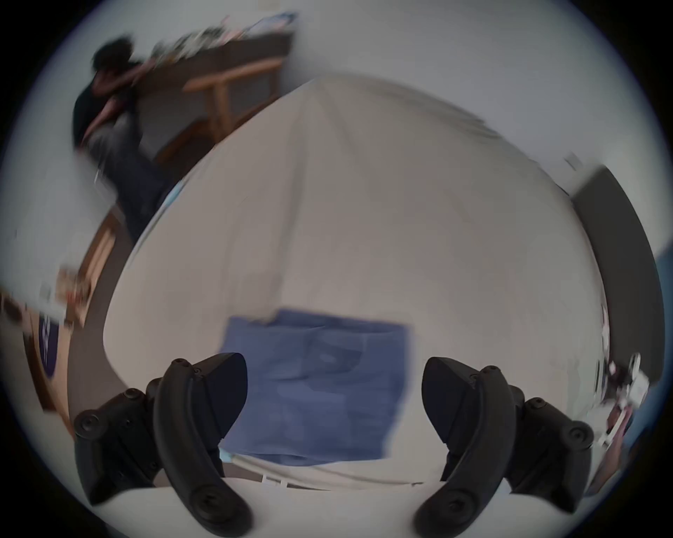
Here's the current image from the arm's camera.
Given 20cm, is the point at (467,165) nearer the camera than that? no
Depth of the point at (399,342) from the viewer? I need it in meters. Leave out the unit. 0.258
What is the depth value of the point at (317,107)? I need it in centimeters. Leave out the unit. 59.3
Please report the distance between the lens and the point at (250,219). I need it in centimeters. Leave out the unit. 33.6
